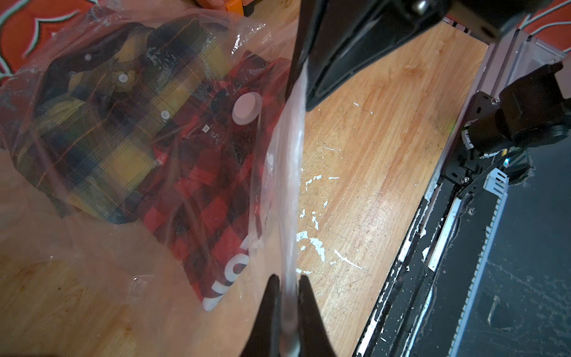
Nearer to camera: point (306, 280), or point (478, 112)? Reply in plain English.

It looks like point (306, 280) is nearer.

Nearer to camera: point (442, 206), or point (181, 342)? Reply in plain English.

It looks like point (181, 342) is nearer.

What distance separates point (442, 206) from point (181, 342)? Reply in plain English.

Estimated: 459 millimetres.

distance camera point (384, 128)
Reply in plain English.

Looks like 382 millimetres.

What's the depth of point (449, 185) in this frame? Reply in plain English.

Somewhere near 360 millimetres.

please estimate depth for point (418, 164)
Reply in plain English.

Its depth is about 367 millimetres.

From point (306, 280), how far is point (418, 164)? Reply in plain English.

I'd say 365 millimetres.

